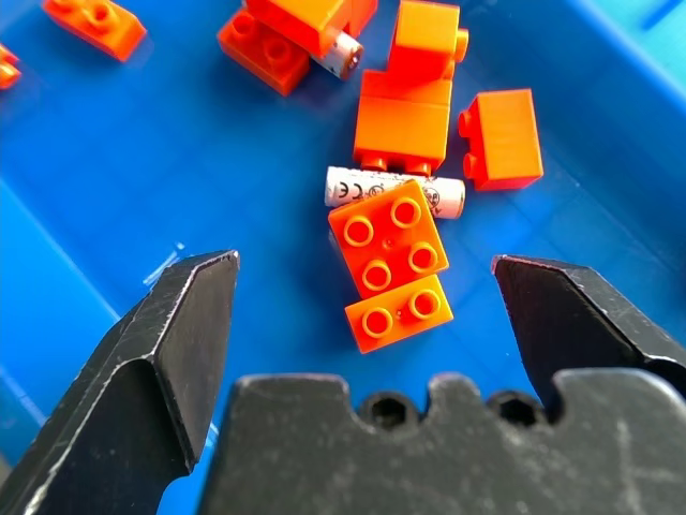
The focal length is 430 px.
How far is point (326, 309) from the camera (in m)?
0.15
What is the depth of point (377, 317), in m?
0.13
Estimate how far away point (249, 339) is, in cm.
14.9
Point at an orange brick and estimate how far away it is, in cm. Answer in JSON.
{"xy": [388, 248], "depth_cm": 13.6}
